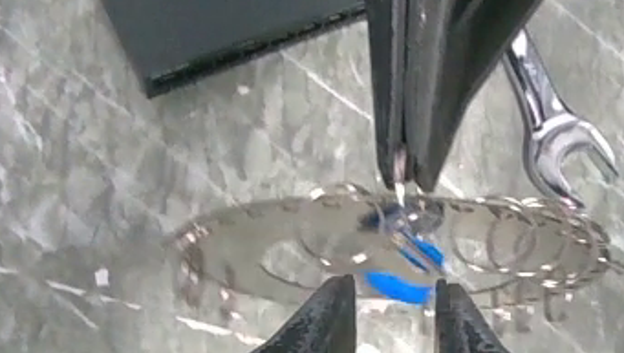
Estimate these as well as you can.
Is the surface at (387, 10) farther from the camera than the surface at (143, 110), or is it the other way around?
surface at (143, 110)
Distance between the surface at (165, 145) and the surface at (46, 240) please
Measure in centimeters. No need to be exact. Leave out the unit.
7
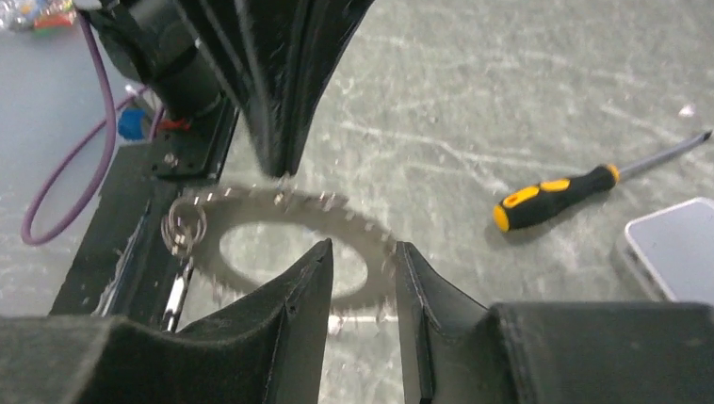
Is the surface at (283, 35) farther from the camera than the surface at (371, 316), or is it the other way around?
surface at (371, 316)
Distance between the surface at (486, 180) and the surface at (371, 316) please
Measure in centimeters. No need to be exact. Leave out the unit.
15
